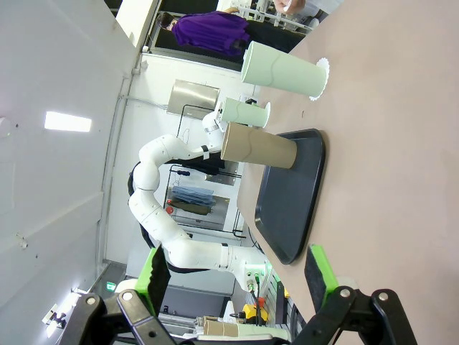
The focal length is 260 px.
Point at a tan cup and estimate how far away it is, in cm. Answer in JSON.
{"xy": [246, 144], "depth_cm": 53.1}
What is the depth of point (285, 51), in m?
2.239
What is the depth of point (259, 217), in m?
0.730
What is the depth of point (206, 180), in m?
4.305
